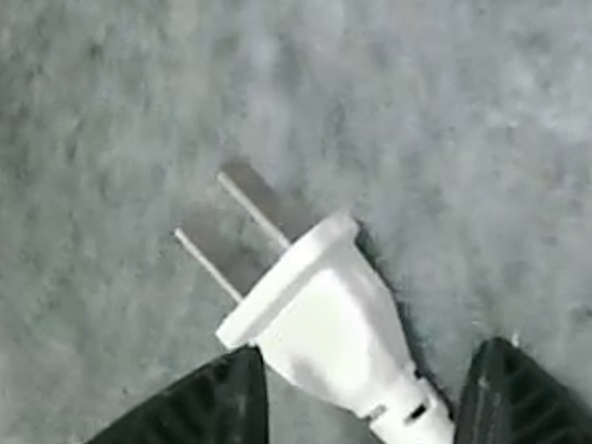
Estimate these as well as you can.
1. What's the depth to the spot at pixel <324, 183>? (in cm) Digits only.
12.8
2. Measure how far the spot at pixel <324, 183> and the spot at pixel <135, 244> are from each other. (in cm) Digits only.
3.9
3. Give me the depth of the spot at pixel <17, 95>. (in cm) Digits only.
15.7
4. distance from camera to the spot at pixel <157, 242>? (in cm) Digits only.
14.8
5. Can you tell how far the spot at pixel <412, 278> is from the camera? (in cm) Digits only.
12.4
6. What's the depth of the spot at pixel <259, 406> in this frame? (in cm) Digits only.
12.1
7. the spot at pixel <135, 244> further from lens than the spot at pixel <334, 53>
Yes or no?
yes
